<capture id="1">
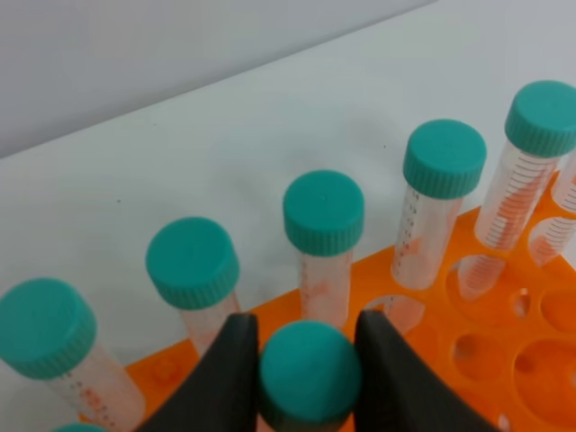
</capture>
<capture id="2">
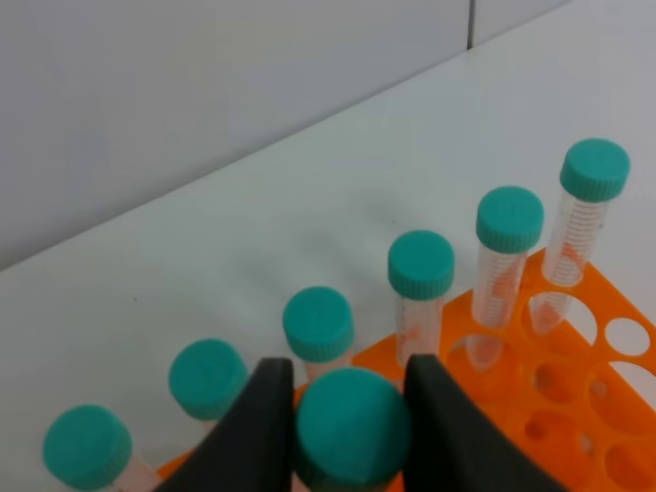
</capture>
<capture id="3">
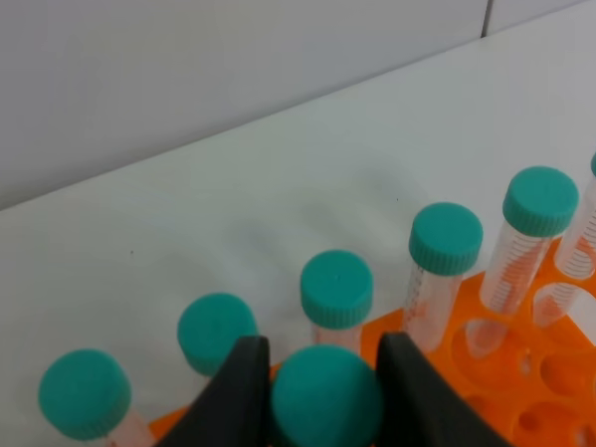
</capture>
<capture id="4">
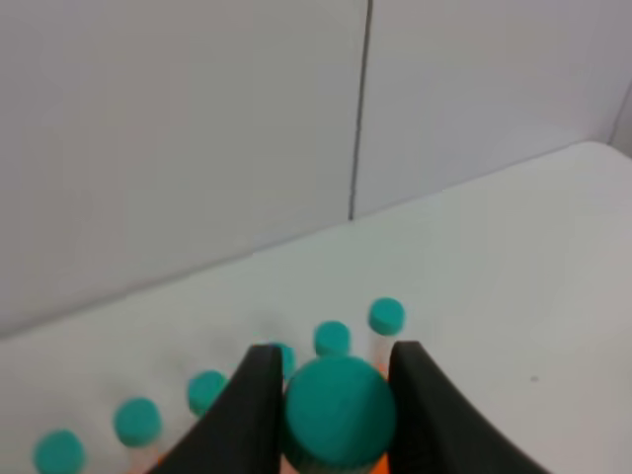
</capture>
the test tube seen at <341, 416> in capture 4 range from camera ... 103 millimeters
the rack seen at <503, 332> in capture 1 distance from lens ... 197 millimeters
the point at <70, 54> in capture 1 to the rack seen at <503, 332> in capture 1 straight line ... 255 millimeters
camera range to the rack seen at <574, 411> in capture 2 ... 232 millimeters
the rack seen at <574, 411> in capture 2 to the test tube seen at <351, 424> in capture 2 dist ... 159 millimeters
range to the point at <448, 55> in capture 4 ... 538 millimeters
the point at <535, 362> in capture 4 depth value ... 474 millimeters
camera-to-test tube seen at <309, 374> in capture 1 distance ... 102 millimeters
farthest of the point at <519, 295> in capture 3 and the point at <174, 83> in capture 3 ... the point at <174, 83> in capture 3
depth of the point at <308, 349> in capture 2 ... 184 millimeters
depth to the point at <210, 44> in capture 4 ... 404 millimeters
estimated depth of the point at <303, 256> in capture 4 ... 566 millimeters
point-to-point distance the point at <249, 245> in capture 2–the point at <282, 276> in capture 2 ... 31 millimeters
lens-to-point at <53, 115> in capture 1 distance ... 322 millimeters
